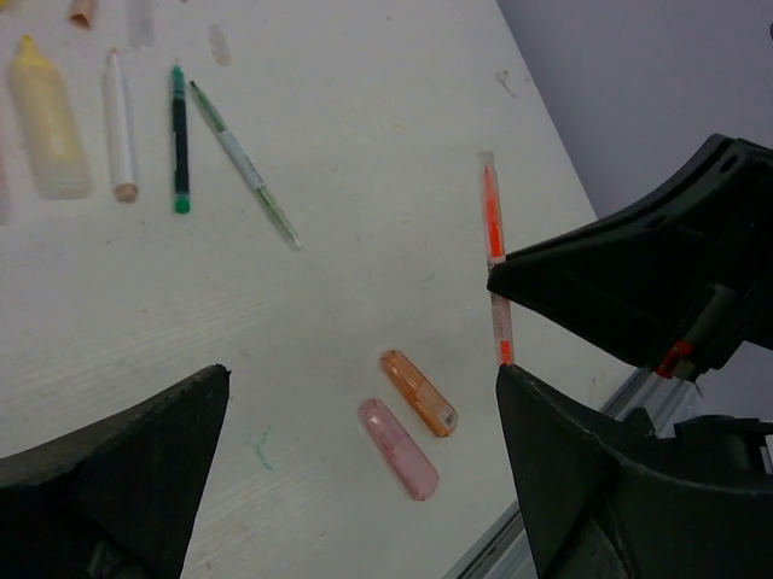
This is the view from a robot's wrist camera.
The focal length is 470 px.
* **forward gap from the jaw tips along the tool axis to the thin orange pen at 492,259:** 3.7 inches
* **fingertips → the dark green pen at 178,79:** 11.7 inches
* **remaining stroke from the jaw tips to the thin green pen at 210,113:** 9.8 inches
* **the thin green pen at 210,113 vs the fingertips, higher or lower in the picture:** higher
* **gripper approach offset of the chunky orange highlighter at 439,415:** 3.9 inches
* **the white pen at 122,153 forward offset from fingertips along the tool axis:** 7.1 inches
